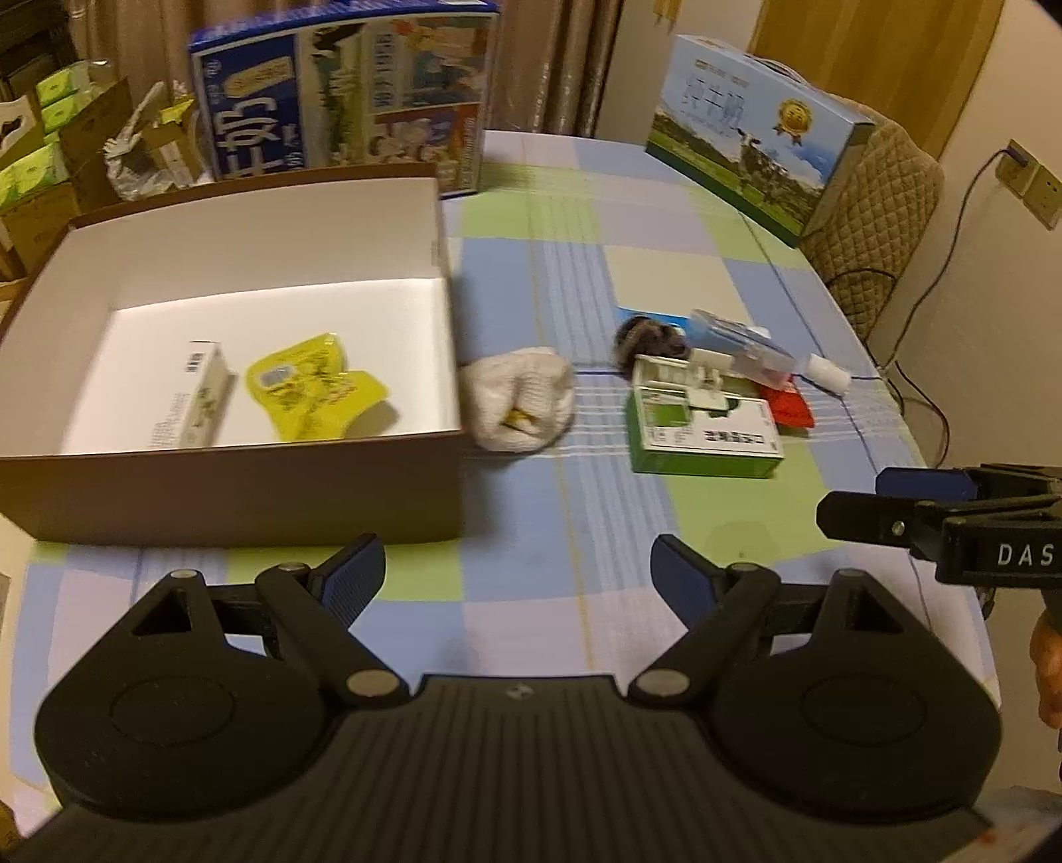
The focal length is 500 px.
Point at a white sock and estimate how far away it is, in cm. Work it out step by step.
Location: (522, 397)
Opposite edges: (510, 351), (532, 452)
Size in the image = sqrt((532 - 510)**2 + (452 - 351)**2) = 103 px
True size ~ 6.9 cm
Distance from the camera = focal length * true size / size in the image = 500 * 6.9 / 103 = 33.5 cm
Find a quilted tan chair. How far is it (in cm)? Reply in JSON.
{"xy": [890, 220], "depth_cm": 69.3}
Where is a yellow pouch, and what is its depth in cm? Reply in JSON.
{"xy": [311, 385], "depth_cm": 31.9}
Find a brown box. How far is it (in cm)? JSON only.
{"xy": [232, 491], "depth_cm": 20.9}
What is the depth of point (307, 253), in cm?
37.6
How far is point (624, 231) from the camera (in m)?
0.516
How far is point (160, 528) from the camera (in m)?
0.232
